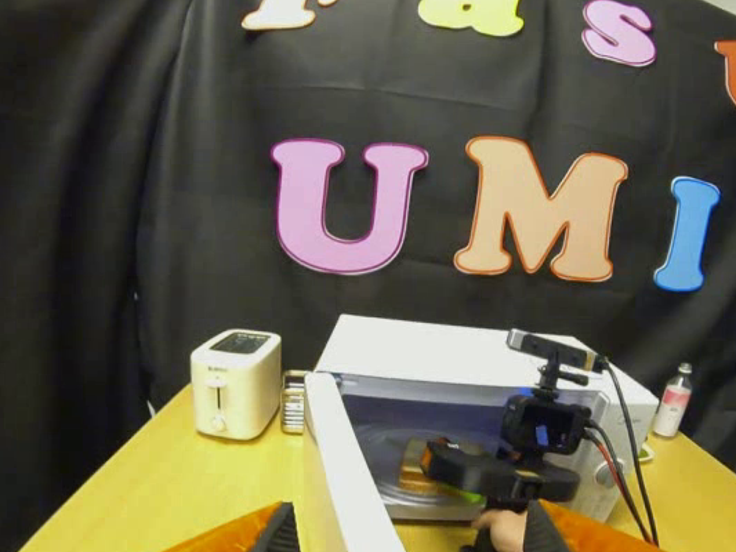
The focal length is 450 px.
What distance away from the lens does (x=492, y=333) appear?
661mm

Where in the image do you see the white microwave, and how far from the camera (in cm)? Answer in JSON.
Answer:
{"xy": [453, 355], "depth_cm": 54.5}

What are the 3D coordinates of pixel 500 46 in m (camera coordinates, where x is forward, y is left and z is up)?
(0.789, -0.261, 0.563)

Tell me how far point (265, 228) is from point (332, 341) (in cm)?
40.8

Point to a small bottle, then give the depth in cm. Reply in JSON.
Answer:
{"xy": [674, 400], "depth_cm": 68.4}

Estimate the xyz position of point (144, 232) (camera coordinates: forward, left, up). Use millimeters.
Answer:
(852, 477, 114)

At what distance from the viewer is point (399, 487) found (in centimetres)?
50.6

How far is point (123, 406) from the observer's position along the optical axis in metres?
0.83

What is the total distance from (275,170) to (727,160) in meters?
1.03

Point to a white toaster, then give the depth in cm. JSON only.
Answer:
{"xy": [235, 381], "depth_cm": 65.6}

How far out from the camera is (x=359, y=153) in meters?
0.85

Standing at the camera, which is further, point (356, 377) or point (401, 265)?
point (401, 265)

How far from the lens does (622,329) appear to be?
817mm

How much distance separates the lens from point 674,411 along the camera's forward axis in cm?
68.4

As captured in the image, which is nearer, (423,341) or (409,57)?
(423,341)

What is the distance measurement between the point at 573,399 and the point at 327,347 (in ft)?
1.00

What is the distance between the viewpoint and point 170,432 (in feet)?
2.20

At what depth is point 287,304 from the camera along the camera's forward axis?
2.954 ft

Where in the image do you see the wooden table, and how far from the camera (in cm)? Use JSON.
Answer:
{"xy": [166, 494], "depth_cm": 49.5}

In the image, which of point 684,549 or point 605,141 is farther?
point 605,141

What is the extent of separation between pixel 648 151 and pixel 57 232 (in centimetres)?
116.1
